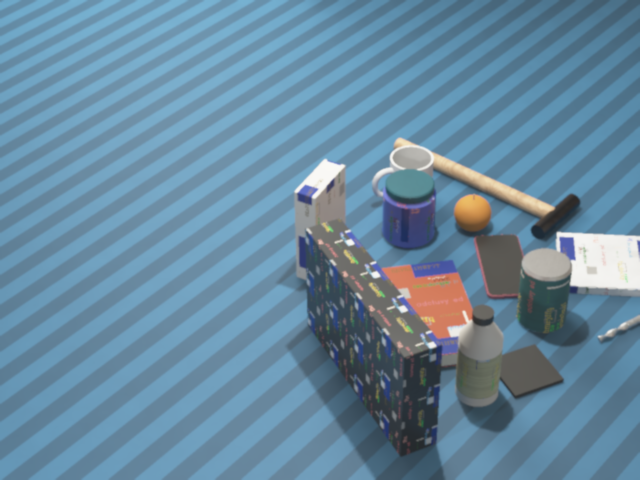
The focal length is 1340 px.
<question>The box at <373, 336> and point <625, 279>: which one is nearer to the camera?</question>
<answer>the box at <373, 336></answer>
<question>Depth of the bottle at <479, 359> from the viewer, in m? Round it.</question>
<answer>1.8 m</answer>
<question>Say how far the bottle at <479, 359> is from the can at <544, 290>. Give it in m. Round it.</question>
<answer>0.2 m</answer>
